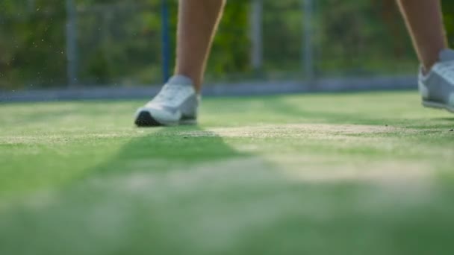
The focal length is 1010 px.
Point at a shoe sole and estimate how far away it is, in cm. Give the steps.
Position in the image: (153, 122)
Edge pixels: (136, 120), (196, 124)
Size in pixels = √((196 - 136)² + (124 - 120)²) = 60 px
Physical size ≈ 16.2 cm
Distance from the camera = focal length × physical size / size in pixels = 1010 × 16.2 / 60 = 272.7 cm
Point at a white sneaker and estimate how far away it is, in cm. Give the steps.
Position in the image: (171, 105)
Edge pixels: (136, 124), (195, 91)
Size in pixels = √((195 - 136)² + (124 - 91)²) = 68 px
Physical size ≈ 18.9 cm
Distance from the camera = focal length × physical size / size in pixels = 1010 × 18.9 / 68 = 280.7 cm
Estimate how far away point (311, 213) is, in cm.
153.4
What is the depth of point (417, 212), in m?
1.530
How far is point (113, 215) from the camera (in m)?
1.563
